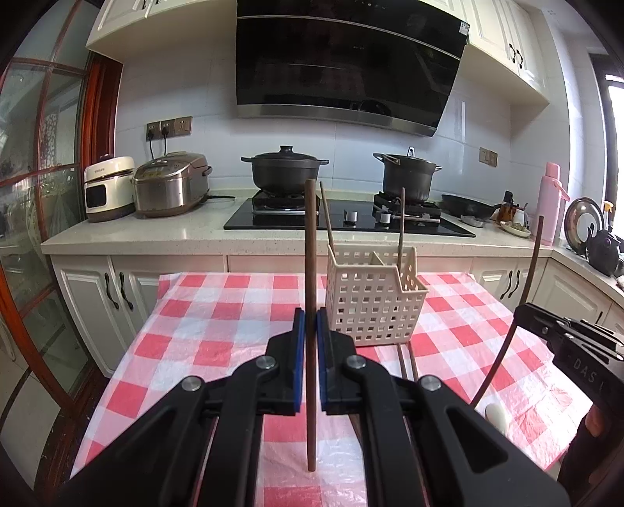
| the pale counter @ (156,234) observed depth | 54.2 centimeters. |
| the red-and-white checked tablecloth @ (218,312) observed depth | 42.3 centimeters. |
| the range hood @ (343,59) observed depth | 66.8 centimeters. |
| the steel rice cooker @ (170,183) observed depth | 65.3 centimeters. |
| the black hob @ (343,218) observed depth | 72.3 centimeters. |
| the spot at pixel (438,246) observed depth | 58.6 centimeters. |
